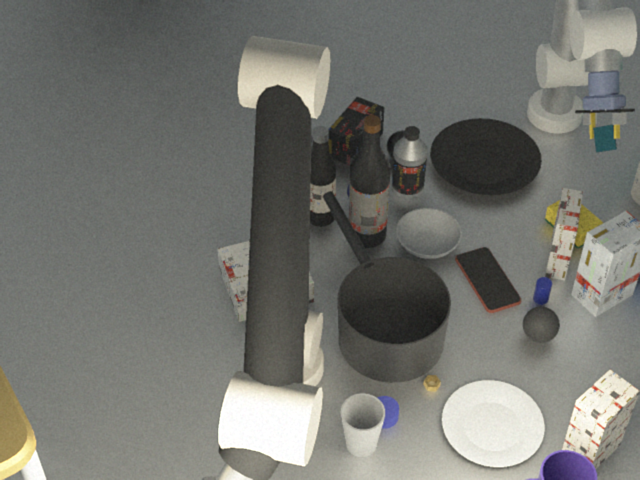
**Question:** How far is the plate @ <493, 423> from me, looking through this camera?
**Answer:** 1.96m from the camera.

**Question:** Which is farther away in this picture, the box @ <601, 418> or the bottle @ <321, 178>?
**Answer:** The bottle is the more distant one.

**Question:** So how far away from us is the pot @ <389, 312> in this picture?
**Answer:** Its depth is about 2.12m.

